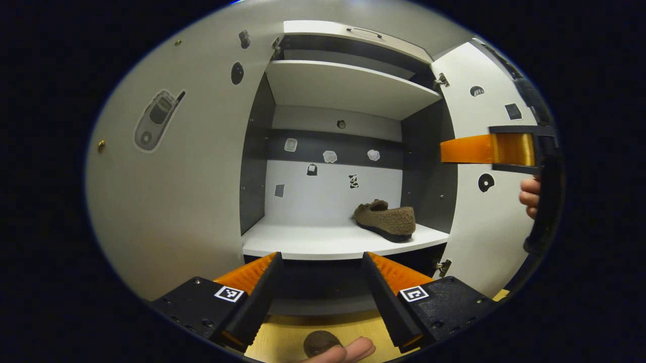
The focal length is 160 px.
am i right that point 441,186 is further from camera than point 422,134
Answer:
no
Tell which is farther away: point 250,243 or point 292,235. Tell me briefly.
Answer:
That would be point 292,235.
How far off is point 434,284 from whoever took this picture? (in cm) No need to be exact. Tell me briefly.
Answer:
That's 6 centimetres.
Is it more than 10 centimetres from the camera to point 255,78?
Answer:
yes
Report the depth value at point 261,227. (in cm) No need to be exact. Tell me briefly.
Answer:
It's roughly 37 centimetres from the lens.
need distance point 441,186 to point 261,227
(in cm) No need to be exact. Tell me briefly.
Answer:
49 centimetres
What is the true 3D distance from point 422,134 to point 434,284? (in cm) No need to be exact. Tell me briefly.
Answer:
roughly 51 centimetres
